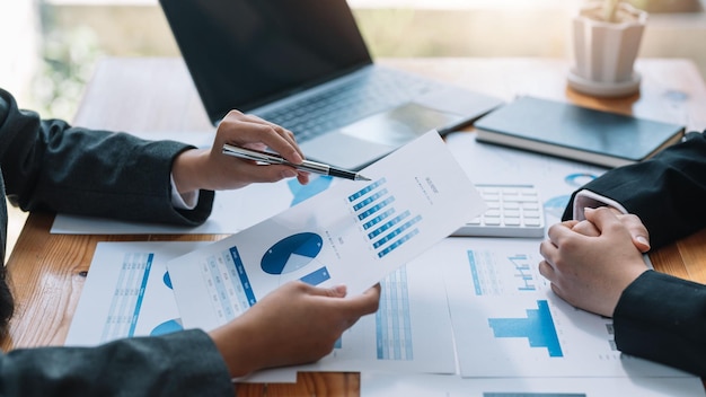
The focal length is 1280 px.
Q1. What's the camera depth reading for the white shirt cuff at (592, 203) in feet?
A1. 4.0 feet

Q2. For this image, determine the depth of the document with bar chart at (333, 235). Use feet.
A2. 3.7 feet

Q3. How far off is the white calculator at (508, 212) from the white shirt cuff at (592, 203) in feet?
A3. 0.3 feet

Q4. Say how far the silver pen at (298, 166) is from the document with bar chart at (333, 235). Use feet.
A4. 0.3 feet

